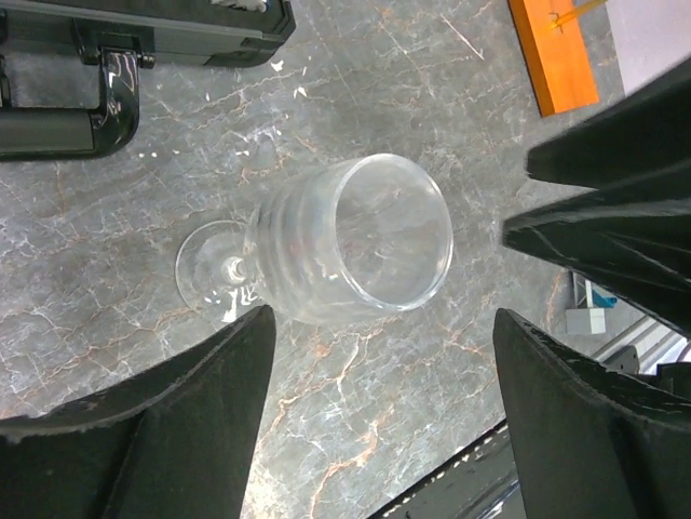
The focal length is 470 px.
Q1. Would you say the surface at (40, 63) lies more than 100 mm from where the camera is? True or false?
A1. true

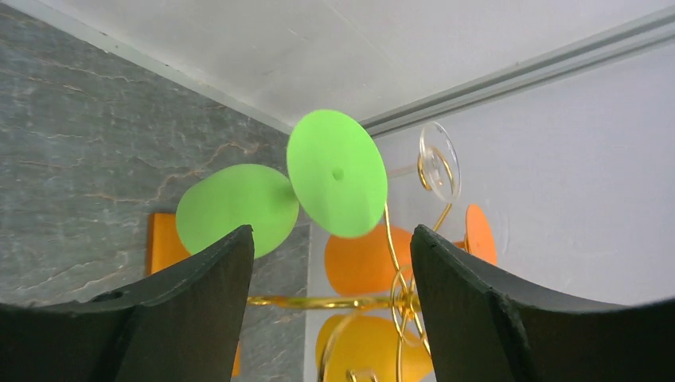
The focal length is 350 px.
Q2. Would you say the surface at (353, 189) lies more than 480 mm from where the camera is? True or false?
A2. false

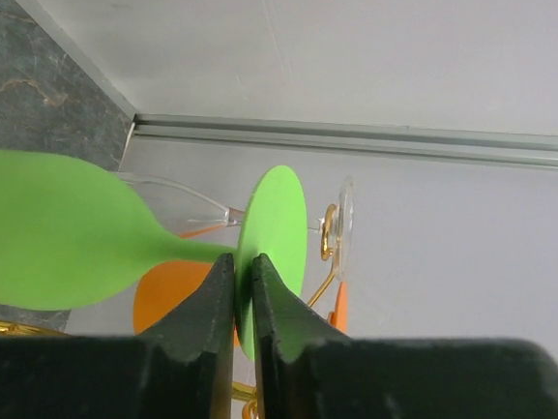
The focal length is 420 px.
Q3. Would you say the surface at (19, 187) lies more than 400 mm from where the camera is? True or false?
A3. false

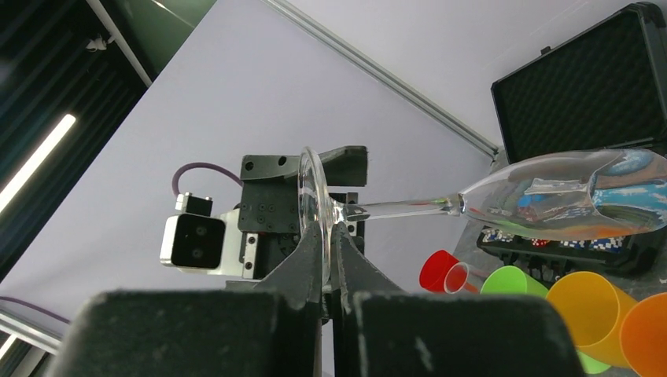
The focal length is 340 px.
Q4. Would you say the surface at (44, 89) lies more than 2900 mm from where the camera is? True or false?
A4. false

